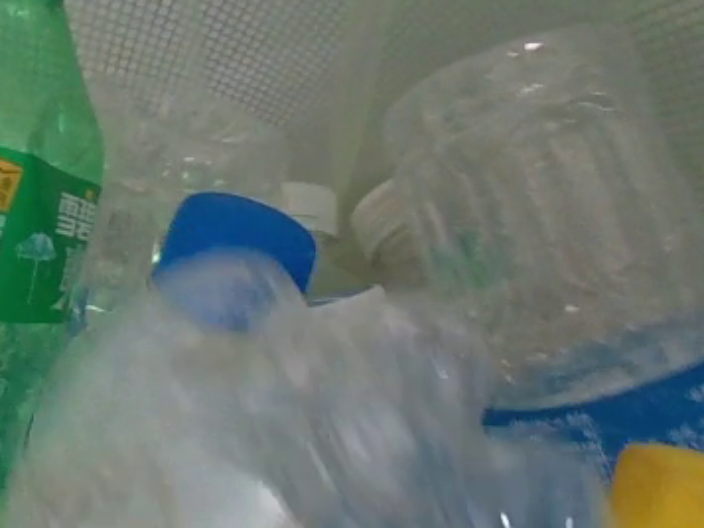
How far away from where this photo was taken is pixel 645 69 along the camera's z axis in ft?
0.614

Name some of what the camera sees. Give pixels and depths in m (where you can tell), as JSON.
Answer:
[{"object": "blue label", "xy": [699, 418], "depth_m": 0.153}, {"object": "blue cap", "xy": [239, 241]}]

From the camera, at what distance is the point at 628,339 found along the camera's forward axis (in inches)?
6.47

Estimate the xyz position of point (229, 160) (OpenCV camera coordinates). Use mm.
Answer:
(-40, -34, 248)

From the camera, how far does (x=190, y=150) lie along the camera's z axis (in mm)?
239

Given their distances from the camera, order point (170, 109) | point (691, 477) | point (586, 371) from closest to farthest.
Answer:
point (691, 477)
point (586, 371)
point (170, 109)

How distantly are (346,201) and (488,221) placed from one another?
10.0 centimetres

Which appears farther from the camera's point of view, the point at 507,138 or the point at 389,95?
the point at 389,95

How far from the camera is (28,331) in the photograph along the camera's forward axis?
0.458ft

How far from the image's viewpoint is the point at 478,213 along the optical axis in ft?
0.605

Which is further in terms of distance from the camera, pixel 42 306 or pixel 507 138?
pixel 507 138

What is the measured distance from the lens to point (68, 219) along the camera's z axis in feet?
0.480

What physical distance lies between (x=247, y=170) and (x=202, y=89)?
0.117 ft

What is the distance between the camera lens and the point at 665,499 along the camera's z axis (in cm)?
9.0

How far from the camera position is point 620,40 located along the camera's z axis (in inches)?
7.27

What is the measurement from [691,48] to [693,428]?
0.268 feet

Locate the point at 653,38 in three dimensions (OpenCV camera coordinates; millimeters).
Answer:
(68, -52, 181)

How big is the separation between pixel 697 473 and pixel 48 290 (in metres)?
0.110
